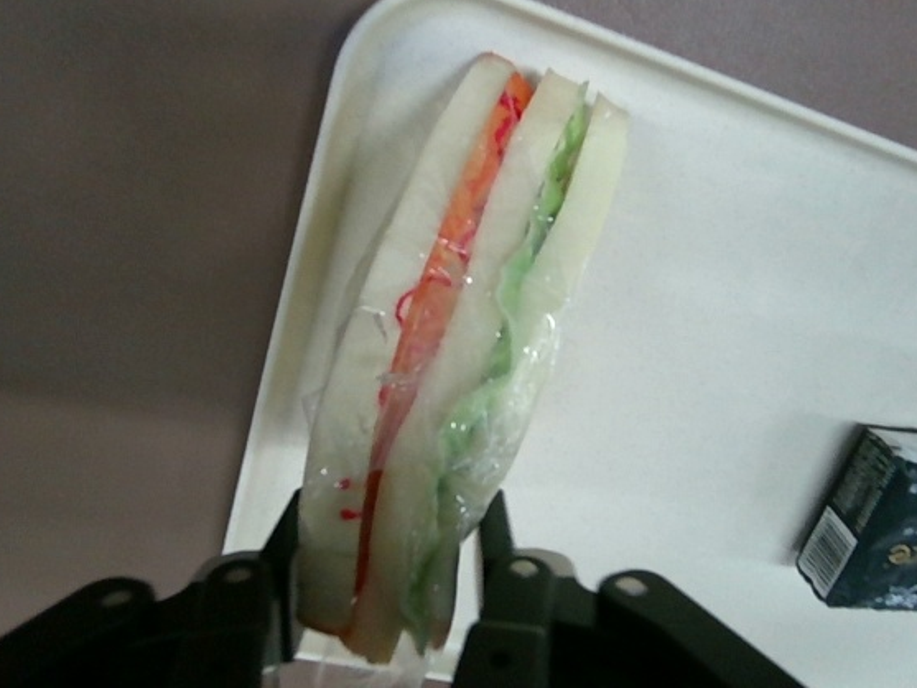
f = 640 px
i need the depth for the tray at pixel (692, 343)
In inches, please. ~9.1 inches
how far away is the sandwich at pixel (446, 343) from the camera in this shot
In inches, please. ~5.1 inches
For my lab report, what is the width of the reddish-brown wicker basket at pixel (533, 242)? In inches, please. Not in the image
